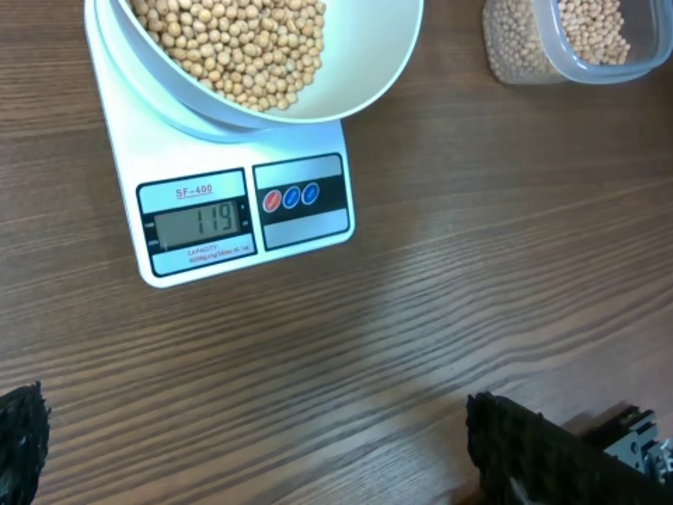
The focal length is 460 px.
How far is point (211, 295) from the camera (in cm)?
29.5
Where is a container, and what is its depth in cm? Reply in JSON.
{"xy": [534, 58], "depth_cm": 35.5}
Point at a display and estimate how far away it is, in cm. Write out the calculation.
Pixel: (209, 222)
Edges: (157, 233), (237, 217)
Apparent size = sqrt((237 - 157)^2 + (233 - 217)^2) = 82 px
True size: about 5.0 cm
Depth = focal length * true size / apparent size = 460 * 5.0 / 82 = 28.0 cm
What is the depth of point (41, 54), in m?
0.257
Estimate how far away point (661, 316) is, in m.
0.505
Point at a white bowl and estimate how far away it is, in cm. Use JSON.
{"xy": [372, 27], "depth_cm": 26.0}
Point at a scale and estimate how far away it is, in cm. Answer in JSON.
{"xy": [237, 191], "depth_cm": 28.2}
